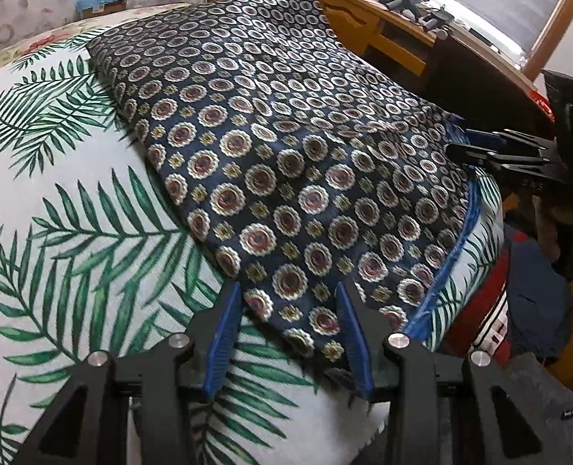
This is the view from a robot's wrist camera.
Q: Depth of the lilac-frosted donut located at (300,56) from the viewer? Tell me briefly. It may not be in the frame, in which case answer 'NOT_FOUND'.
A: NOT_FOUND
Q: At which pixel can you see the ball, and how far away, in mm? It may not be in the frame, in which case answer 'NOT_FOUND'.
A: NOT_FOUND
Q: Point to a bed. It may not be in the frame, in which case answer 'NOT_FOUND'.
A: (63,193)
